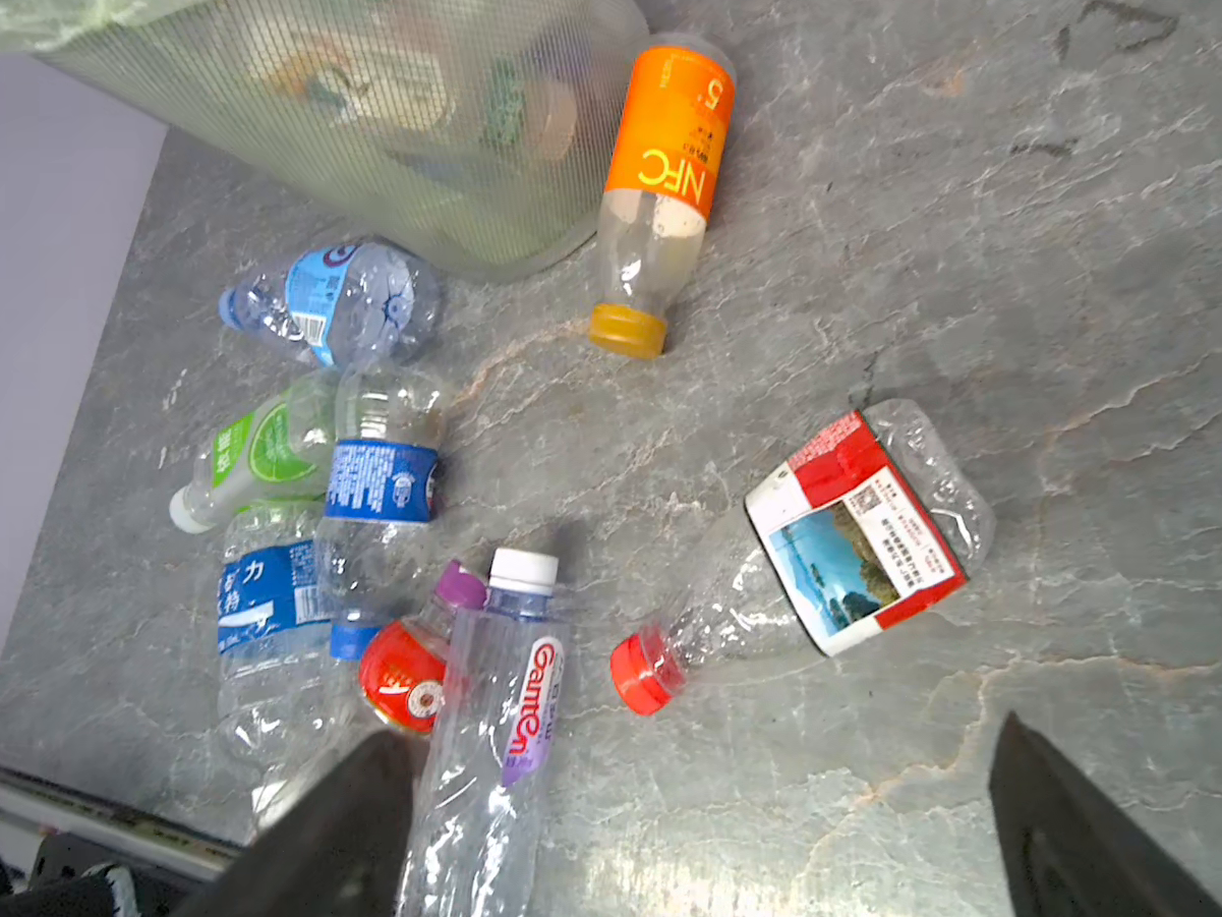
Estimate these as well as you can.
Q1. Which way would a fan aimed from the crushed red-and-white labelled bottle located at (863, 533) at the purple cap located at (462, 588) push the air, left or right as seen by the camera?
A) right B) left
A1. B

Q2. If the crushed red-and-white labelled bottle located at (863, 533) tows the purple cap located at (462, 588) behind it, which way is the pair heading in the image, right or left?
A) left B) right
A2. B

